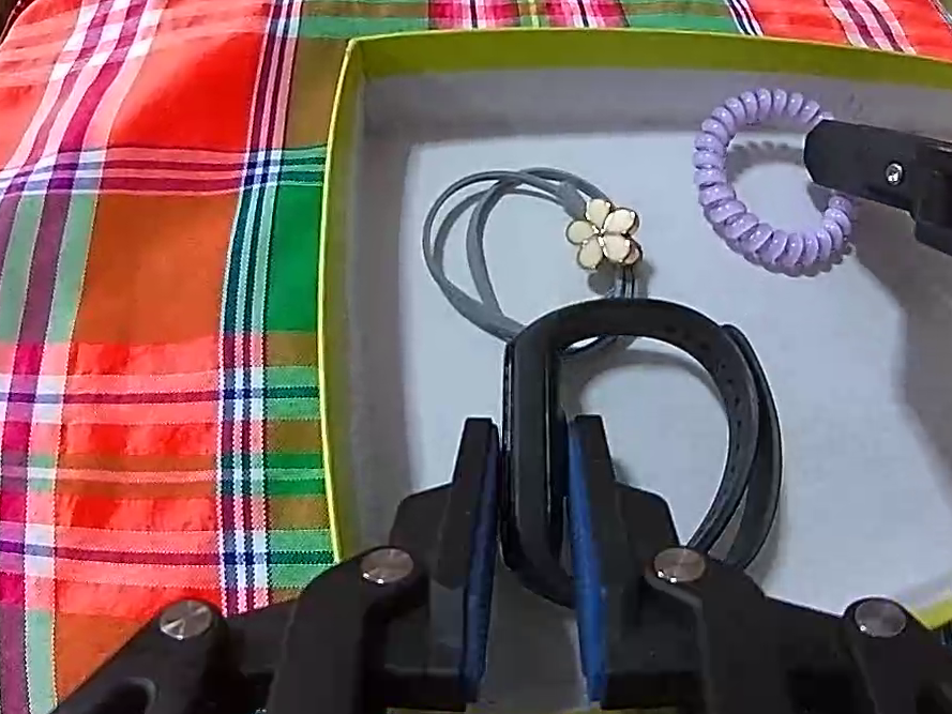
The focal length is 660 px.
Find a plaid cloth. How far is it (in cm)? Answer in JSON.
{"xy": [95, 418], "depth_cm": 12.2}
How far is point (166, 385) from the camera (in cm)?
13.0
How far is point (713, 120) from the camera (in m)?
0.182
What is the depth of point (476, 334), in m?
0.146
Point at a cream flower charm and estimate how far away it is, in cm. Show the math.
Position in the image: (601, 239)
Opposite edges: (566, 235), (635, 231)
Apparent size = √((635 - 566)² + (235 - 231)²) = 69 px
Real size ≈ 1.6 cm
Distance from the camera = focal length · real size / apparent size = 660 · 1.6 / 69 = 15.3 cm
